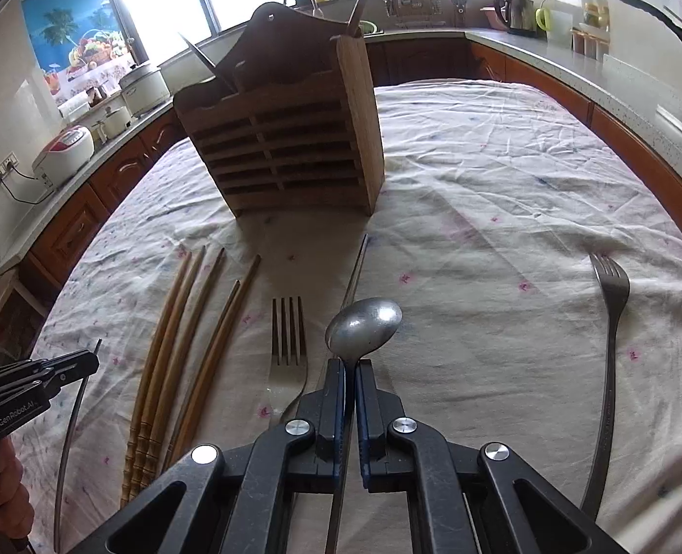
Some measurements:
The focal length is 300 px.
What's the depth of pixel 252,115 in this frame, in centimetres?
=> Approximately 19.2 cm.
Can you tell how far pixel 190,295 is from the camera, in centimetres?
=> About 22.5 cm from the camera.
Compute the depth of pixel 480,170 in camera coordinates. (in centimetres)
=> Estimated at 24.5 cm.
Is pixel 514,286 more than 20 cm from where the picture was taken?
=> No
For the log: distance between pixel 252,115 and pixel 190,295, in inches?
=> My estimate is 5.8 in.
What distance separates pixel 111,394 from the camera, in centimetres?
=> 17.7 cm from the camera.
